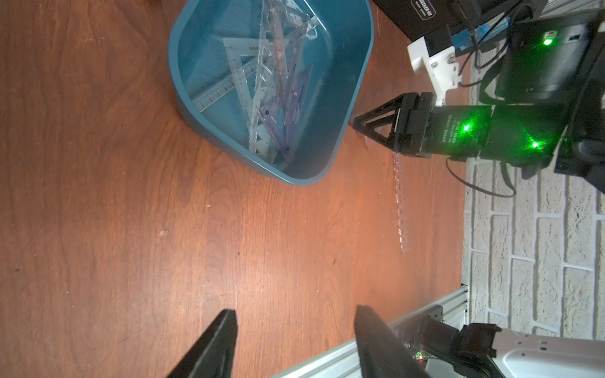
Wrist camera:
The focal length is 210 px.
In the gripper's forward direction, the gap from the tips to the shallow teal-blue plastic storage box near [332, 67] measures 10.9 in.
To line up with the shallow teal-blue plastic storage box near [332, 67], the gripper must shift right.
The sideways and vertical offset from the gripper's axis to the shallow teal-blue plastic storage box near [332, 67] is 1.9 in right and 4.0 in up.
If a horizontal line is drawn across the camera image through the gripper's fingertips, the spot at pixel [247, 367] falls below it.
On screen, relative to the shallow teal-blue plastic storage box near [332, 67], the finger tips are lower.
